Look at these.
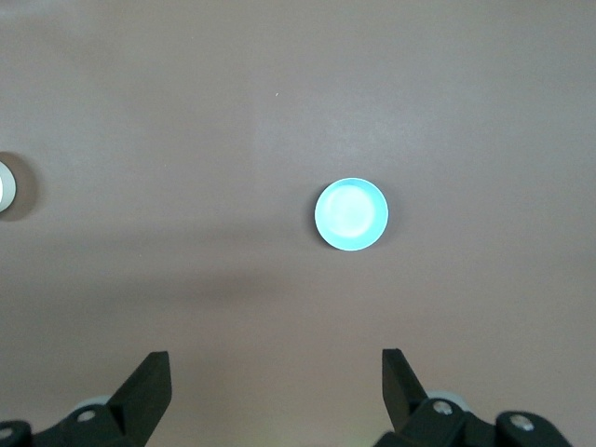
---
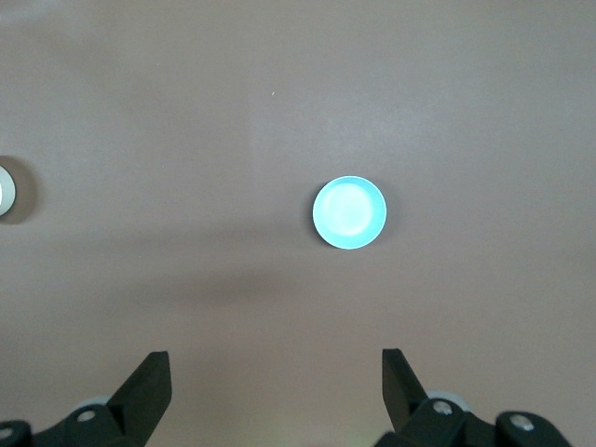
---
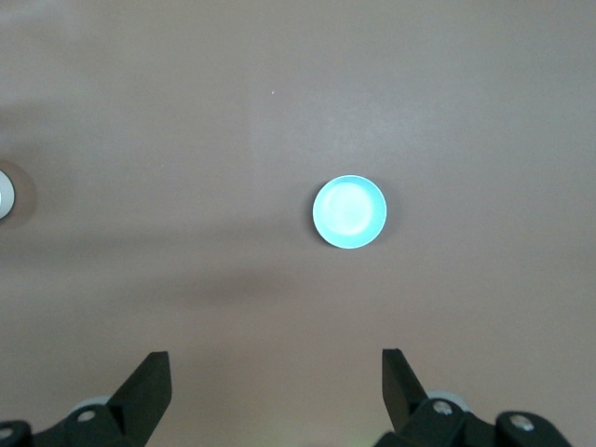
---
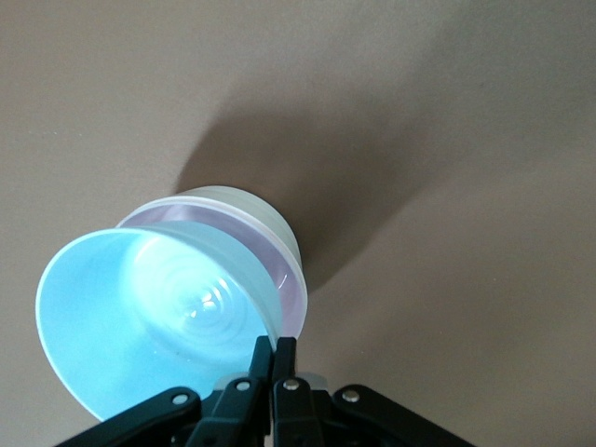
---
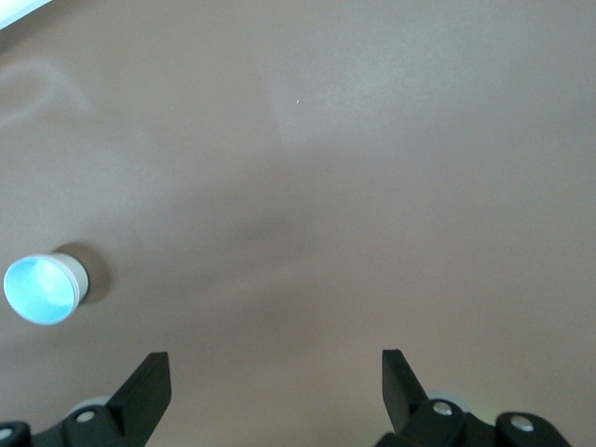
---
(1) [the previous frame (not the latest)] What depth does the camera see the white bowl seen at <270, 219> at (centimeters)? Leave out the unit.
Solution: 20.3
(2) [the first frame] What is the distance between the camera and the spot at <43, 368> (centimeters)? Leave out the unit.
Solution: 66.7
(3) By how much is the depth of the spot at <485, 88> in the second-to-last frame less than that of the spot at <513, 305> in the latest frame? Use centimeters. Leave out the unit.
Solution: 44.4
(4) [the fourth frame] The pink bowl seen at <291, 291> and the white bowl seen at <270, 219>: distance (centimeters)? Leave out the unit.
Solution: 4.3
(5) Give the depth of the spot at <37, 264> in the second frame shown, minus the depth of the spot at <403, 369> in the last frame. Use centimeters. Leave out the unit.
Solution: 52.3
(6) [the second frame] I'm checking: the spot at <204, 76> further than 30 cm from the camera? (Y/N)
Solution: Y.
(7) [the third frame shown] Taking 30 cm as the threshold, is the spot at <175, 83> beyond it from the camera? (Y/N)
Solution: Y.
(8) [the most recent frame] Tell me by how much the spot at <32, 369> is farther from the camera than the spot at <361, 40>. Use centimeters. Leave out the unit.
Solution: 19.1
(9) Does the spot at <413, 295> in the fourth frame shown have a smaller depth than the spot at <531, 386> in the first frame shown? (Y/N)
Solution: Y.
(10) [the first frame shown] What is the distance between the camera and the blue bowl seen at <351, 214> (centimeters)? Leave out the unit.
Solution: 62.8
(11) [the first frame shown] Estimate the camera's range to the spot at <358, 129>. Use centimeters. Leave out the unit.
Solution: 61.8
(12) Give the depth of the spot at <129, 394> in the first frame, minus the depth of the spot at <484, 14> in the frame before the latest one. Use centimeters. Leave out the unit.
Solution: -4.3
